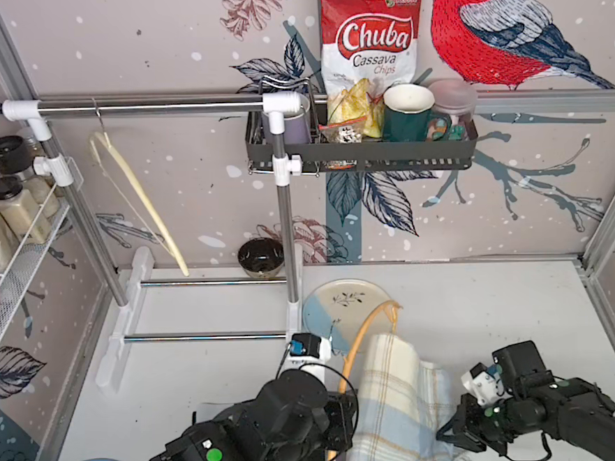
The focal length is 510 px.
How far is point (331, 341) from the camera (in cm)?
65.6
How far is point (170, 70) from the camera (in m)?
0.926
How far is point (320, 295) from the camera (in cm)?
117.1
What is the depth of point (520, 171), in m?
1.129
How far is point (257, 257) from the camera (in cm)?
120.7
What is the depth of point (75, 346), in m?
1.145
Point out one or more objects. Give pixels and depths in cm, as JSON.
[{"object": "dark green mug", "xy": [411, 114], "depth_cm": 82.1}, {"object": "purple cup", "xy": [298, 128], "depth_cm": 83.3}, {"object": "pink lidded jar", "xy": [456, 98], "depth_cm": 85.8}, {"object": "red Chuba chips bag", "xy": [369, 37], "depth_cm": 79.8}, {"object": "small snack packet", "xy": [343, 131], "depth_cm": 85.9}]
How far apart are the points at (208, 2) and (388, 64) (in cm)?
32.0
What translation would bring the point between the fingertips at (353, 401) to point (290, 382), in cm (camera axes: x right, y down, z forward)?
-7.7, -5.6, -19.2
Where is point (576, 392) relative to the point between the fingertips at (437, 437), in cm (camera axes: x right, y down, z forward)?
12.8, -11.5, -21.9
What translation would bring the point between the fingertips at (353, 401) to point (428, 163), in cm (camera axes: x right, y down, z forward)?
14.5, -39.1, 19.3
